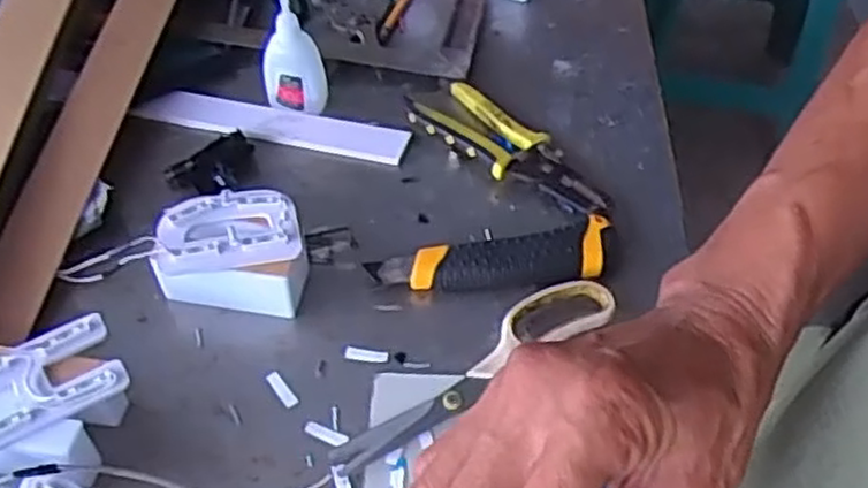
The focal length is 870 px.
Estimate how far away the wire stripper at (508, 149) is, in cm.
62.8
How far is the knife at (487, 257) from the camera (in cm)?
56.0
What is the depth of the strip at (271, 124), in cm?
64.0
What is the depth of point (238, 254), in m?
0.51
